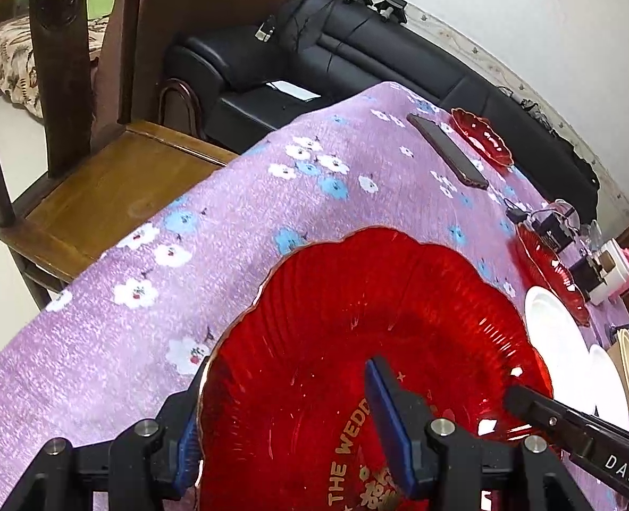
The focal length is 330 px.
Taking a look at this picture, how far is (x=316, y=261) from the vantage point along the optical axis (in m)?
0.140

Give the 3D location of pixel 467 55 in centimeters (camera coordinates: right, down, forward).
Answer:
(77.6, -101.2, 128.1)

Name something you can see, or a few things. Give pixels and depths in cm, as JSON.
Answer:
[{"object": "wooden chair", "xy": [94, 184], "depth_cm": 48.5}, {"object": "large red scalloped plate", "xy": [349, 318], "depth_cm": 15.6}, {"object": "black sofa", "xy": [376, 42], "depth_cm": 120.4}]

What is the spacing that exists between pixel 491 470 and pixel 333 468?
8.3cm

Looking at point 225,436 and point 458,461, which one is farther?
point 225,436

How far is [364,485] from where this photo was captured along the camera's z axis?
0.405 feet

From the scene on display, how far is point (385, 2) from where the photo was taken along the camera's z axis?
118.3cm

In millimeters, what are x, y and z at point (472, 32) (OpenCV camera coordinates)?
(797, -1117, 1205)

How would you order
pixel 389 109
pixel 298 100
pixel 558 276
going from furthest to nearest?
1. pixel 298 100
2. pixel 389 109
3. pixel 558 276

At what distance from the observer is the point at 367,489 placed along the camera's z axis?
0.123 metres

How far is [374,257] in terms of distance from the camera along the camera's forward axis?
0.512ft

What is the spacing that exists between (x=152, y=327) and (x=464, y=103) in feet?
4.923

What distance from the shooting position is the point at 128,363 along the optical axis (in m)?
0.114

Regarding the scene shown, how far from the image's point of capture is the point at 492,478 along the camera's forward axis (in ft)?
0.198

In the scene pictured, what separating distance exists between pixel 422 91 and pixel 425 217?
1243mm

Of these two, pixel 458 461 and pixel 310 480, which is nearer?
pixel 458 461

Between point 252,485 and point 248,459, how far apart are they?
11mm

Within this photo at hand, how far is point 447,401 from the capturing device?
0.164 metres
